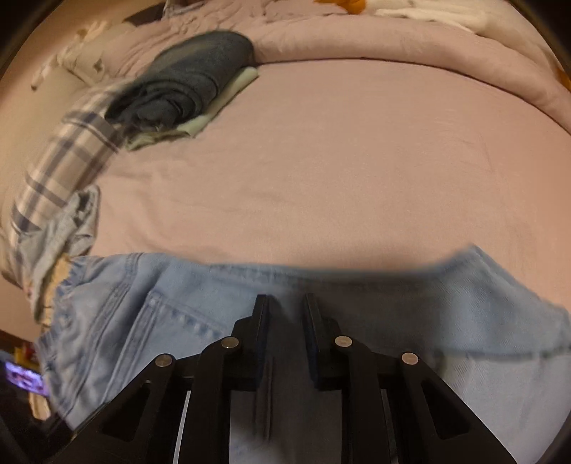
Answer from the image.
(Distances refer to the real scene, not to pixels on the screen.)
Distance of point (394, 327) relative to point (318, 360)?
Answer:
approx 52 millimeters
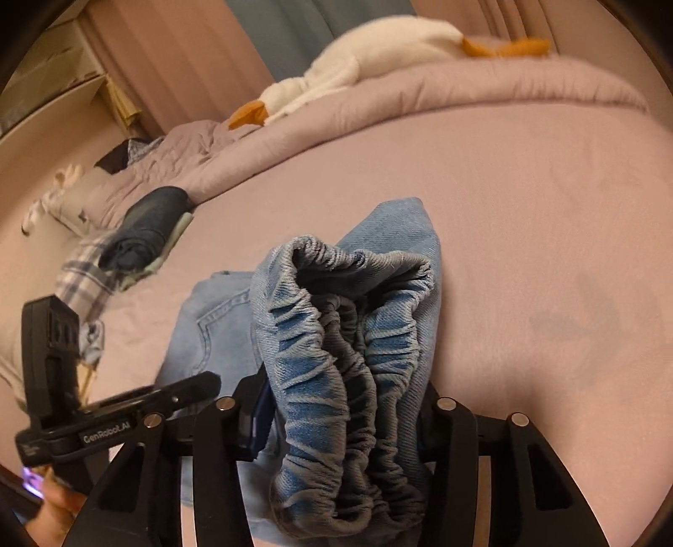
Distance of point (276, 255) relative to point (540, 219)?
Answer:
approx 192 millimeters
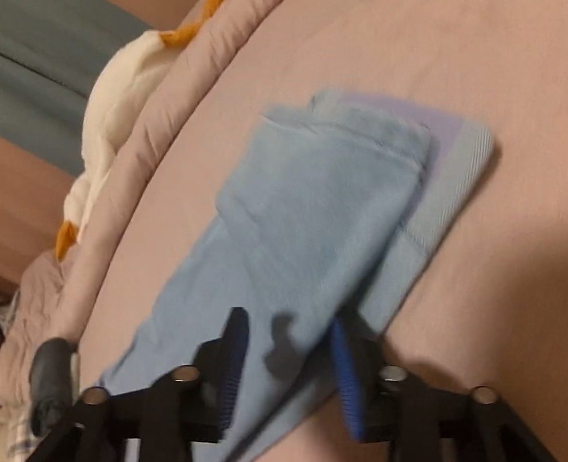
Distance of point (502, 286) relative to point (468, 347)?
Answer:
approx 24 millimeters
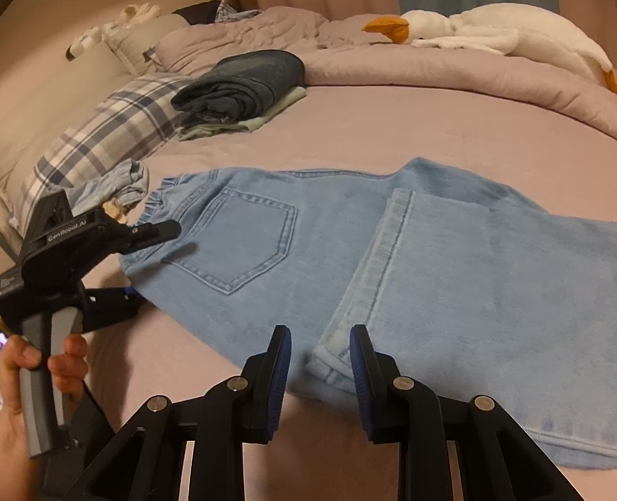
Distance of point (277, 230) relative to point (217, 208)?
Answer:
approx 71 millimeters
